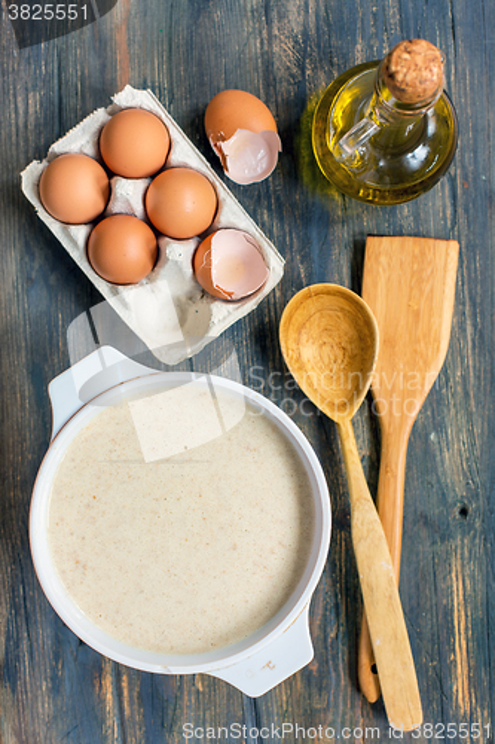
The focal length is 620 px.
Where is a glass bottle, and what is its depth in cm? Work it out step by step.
Position in the image: (387, 127)
Endpoints: (351, 195), (430, 43)
Apparent size = √((430 − 351)² + (195 − 43)²) = 171 px
True size ≈ 9.9 cm
Distance from the camera = focal length × true size ÷ apparent size = 620 × 9.9 ÷ 171 = 35.9 cm
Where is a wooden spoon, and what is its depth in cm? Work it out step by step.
Position in the image: (338, 392)
Endpoints: (315, 284), (409, 726)
Apparent size = √((409 − 315)² + (726 − 284)²) = 452 px
True size ≈ 28.6 cm
Distance from the camera = focal length × true size ÷ apparent size = 620 × 28.6 ÷ 452 = 39.2 cm
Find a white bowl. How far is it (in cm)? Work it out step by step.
Position in the image: (223, 662)
Endpoints: (69, 371), (280, 680)
Apparent size = √((280 − 69)² + (680 − 371)²) = 374 px
True size ≈ 21.9 cm
Distance from the camera = focal length × true size ÷ apparent size = 620 × 21.9 ÷ 374 = 36.3 cm
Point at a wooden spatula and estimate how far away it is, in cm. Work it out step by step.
Position in the image: (403, 371)
Endpoints: (372, 701), (416, 241)
Apparent size = √((416 − 372)² + (701 − 241)²) = 462 px
True size ≈ 29.8 cm
Distance from the camera = focal length × true size ÷ apparent size = 620 × 29.8 ÷ 462 = 40.0 cm
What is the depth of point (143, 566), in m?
0.374
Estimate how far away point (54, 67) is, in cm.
40.7
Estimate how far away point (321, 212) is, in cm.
40.8
